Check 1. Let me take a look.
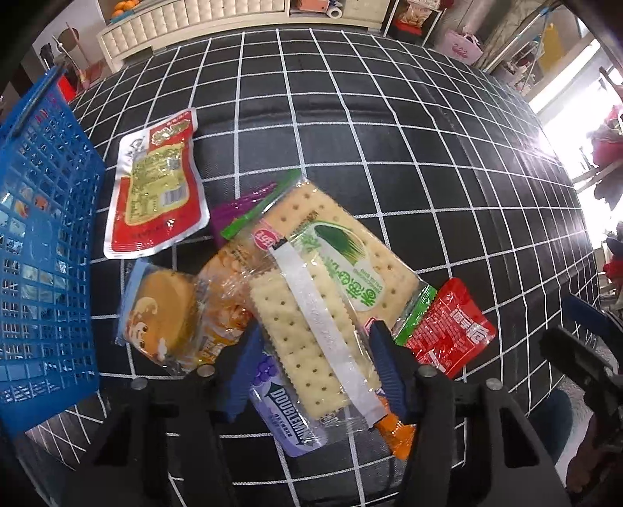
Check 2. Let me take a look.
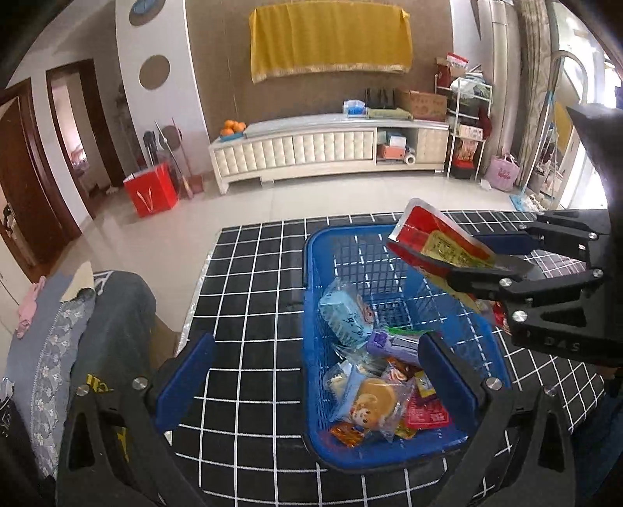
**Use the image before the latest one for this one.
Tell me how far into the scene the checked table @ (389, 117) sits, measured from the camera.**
19.9 cm

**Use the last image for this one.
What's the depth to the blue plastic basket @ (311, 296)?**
22.7 cm

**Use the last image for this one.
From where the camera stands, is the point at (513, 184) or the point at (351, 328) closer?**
the point at (351, 328)

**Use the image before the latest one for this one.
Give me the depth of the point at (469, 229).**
18.2 cm

